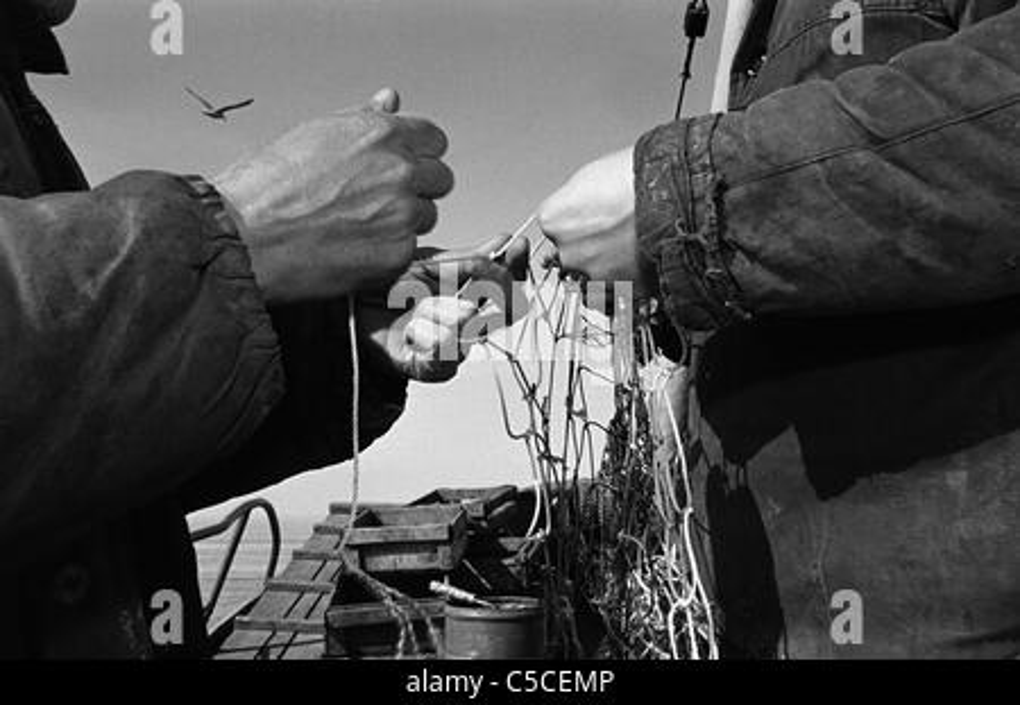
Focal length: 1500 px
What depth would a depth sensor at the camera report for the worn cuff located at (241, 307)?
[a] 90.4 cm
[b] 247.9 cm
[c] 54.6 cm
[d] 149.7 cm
[a] 90.4 cm
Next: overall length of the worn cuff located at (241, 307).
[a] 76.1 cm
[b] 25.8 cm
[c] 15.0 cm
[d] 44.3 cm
[c] 15.0 cm
